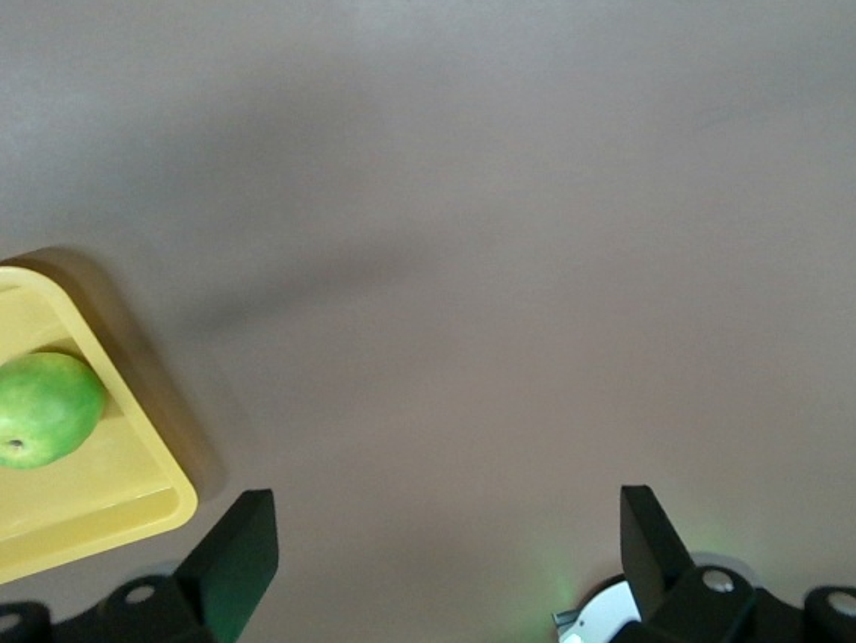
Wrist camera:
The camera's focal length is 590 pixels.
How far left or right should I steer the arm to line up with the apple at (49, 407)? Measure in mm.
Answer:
Left: 301 mm.
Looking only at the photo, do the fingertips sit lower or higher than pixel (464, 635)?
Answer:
Higher.
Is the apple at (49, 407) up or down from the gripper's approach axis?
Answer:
Down.
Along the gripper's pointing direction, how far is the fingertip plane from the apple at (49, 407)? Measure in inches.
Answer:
Around 9.8 in.
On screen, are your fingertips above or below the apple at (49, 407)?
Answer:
Below.
